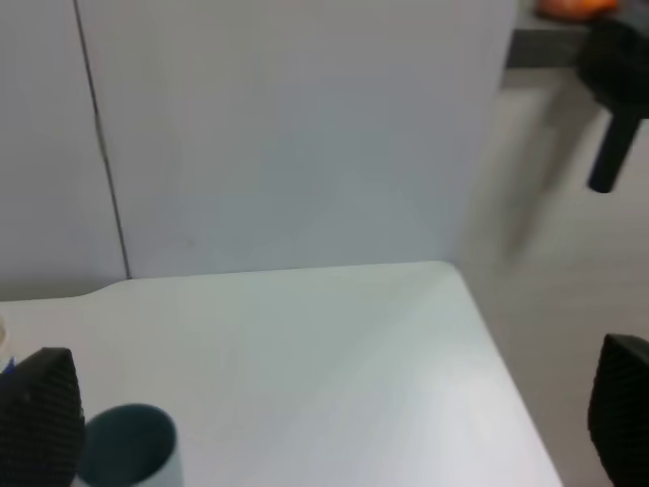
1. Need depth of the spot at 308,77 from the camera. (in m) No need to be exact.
0.58 m
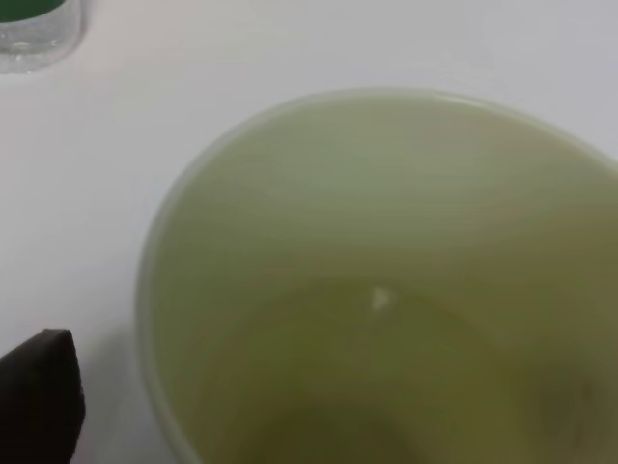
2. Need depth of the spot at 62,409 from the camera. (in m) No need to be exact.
0.11 m
